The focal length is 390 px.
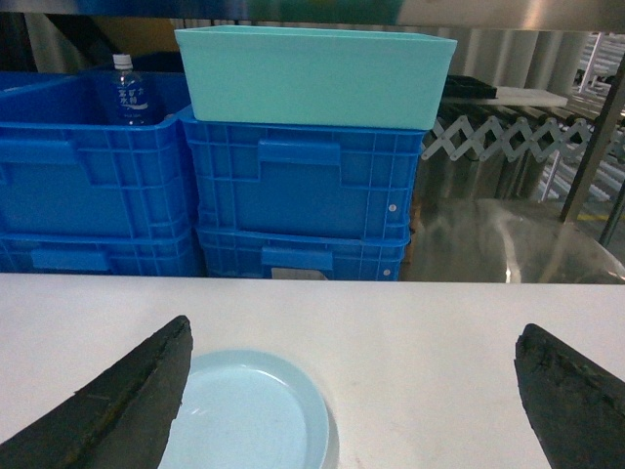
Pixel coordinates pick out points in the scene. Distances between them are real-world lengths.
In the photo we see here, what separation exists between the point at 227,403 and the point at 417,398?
18.5cm

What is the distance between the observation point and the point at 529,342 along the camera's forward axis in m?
0.10

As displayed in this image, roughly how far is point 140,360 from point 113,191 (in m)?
0.49

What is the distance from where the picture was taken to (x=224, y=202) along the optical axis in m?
0.54

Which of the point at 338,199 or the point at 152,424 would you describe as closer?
the point at 152,424

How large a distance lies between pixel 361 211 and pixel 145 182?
287 mm

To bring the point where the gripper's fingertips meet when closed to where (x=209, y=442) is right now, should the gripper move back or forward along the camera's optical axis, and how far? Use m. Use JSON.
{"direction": "forward", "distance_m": 0.231}

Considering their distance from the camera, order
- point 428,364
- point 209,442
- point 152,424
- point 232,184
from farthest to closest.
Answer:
point 232,184 > point 428,364 > point 209,442 > point 152,424

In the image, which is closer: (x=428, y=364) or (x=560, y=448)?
(x=560, y=448)

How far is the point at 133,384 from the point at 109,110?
3.029 ft

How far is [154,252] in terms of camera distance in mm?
542

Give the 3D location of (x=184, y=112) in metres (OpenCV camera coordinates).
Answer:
(-0.181, -0.175, 0.519)

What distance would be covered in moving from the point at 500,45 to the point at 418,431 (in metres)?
1.63

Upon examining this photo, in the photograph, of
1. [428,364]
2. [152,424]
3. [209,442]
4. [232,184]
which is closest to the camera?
[152,424]

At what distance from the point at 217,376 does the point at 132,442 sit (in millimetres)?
342

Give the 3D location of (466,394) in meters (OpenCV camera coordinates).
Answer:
(0.147, 0.152, 0.393)

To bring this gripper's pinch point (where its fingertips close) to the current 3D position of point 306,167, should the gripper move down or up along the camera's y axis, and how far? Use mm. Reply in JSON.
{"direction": "up", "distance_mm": 123}

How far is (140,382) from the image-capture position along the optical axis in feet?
0.24

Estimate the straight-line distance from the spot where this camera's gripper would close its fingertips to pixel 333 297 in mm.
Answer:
426

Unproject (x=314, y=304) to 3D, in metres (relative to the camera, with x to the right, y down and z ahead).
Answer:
(-0.007, 0.079, 0.510)

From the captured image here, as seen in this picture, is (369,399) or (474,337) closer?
(369,399)

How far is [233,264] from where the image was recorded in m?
0.59

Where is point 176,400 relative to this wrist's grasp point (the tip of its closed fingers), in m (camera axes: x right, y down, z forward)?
(-0.043, 0.014, -0.010)

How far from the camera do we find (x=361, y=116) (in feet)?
1.55

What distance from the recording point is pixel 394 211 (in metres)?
0.55

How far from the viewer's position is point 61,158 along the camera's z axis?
0.46 m

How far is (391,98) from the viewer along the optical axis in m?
0.46
